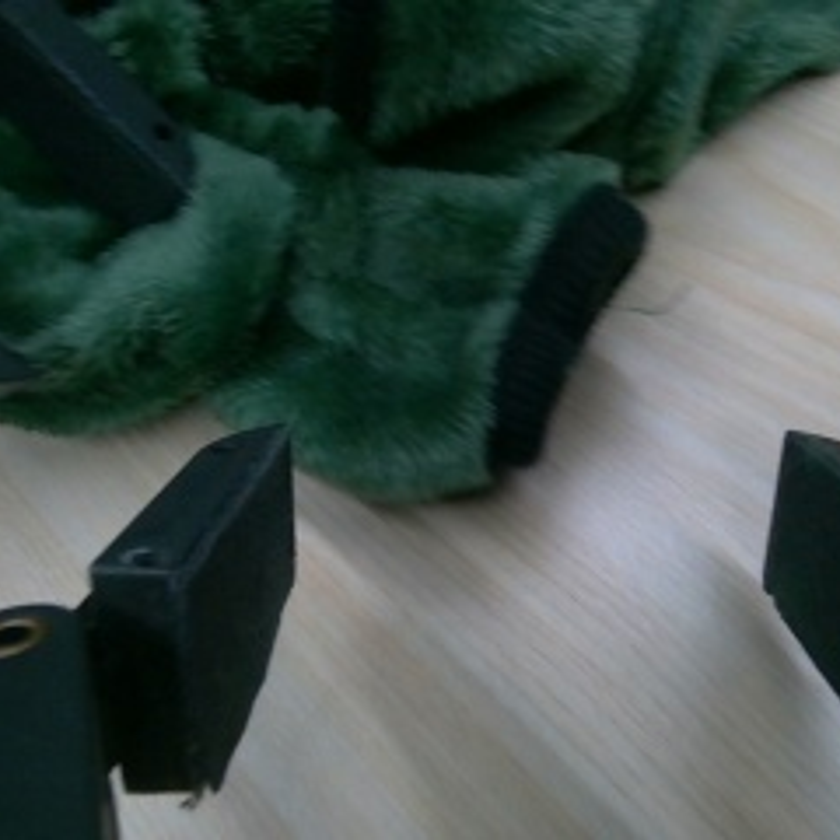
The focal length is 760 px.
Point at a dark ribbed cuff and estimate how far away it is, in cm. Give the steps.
Pixel: (596, 250)
Endpoints: (489, 454), (619, 198)
Span in the image = √((619 - 489)² + (454 - 198)²) = 287 px
Real span ≈ 4.2 cm
Depth = focal length × real span / span in the image = 760 × 4.2 / 287 = 11.1 cm
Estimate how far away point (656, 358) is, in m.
0.135
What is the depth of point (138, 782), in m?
0.063
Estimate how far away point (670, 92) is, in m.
0.139
